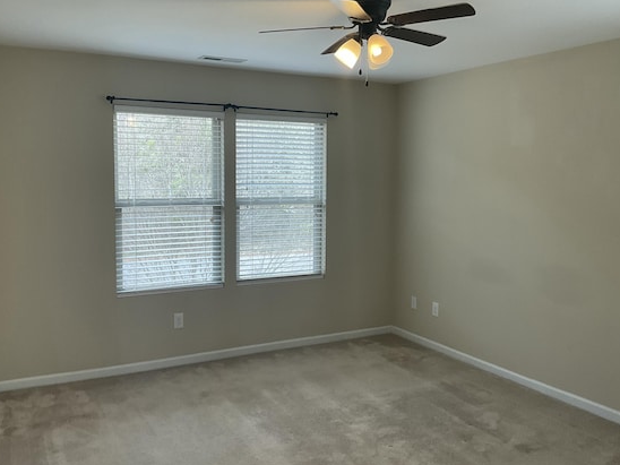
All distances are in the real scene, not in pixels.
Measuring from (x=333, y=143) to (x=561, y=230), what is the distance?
6.82 feet

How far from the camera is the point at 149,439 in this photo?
327 cm

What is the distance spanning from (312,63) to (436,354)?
2.64 m

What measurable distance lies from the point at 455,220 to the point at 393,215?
786mm

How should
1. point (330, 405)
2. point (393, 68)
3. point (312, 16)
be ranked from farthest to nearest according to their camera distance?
point (393, 68) → point (330, 405) → point (312, 16)

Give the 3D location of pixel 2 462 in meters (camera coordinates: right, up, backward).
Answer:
(-1.61, -1.20, -2.98)

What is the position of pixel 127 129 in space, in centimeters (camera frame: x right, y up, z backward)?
(-137, 77, -420)

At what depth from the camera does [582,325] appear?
3735mm

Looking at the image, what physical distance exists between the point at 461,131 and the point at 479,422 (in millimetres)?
2311

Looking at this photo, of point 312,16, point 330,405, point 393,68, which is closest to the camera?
point 312,16

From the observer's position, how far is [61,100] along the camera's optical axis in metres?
3.95

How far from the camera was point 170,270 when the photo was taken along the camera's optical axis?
4.46 m

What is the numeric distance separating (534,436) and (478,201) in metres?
1.87

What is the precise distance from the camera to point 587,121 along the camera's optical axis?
11.9 ft

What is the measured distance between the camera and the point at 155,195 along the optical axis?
14.3 ft

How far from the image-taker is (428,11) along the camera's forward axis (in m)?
2.35

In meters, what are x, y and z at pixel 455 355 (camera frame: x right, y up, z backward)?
(1.23, -1.04, -4.78)

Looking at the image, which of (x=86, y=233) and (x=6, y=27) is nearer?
(x=6, y=27)

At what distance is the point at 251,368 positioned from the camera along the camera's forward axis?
445 cm

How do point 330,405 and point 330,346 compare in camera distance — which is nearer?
point 330,405

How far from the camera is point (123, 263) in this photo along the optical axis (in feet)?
14.1

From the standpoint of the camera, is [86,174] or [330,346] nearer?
[86,174]

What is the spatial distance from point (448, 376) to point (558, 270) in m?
1.16
